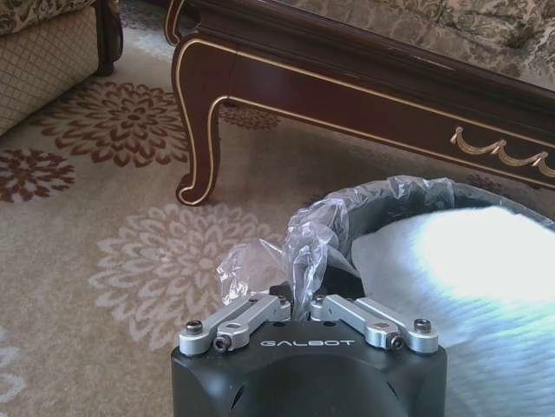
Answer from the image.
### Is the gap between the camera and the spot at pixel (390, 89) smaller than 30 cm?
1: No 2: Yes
1

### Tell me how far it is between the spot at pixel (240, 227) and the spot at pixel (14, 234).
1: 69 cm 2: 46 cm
2

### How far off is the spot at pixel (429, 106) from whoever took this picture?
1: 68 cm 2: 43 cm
1

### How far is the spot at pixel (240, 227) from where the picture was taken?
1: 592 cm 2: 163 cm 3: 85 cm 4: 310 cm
3

